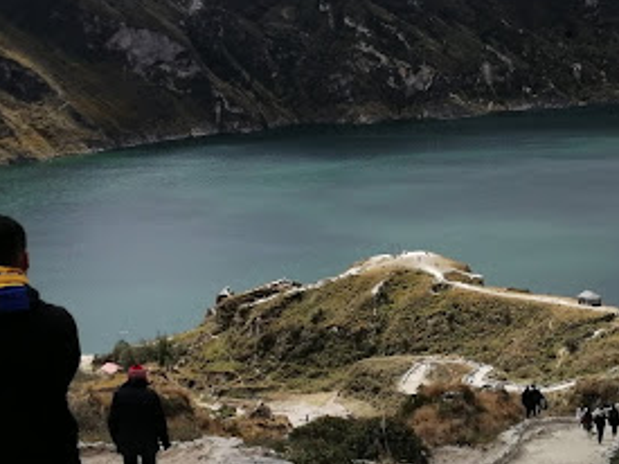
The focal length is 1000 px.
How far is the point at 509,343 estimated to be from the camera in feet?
184

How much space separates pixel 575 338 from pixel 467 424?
2373cm

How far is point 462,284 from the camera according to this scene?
67281 millimetres

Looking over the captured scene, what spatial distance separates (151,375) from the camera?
175 feet

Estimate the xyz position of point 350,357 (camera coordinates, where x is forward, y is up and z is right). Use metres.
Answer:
(63.74, -8.10, 2.64)

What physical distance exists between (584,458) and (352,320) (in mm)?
39601

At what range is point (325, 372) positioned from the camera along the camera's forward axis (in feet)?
202

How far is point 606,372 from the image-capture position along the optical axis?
1720 inches

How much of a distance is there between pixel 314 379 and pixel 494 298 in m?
12.6

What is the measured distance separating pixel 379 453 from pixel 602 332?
3176 cm

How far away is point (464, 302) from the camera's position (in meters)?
63.4

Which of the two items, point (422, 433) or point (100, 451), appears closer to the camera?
point (100, 451)

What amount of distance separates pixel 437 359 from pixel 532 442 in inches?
979

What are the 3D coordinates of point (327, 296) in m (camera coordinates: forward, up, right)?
(70.23, -4.60, 1.33)

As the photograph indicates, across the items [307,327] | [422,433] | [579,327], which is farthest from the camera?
[307,327]

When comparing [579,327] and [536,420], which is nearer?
[536,420]

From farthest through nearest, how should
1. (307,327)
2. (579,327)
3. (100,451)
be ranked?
(307,327)
(579,327)
(100,451)

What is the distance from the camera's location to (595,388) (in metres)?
37.4

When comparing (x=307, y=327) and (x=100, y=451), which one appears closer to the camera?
(x=100, y=451)

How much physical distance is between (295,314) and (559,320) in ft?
64.1

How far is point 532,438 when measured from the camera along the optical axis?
29.0 metres

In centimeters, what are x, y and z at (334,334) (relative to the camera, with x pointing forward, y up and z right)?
(6527, -679, 167)

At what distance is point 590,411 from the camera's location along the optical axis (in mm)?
29277
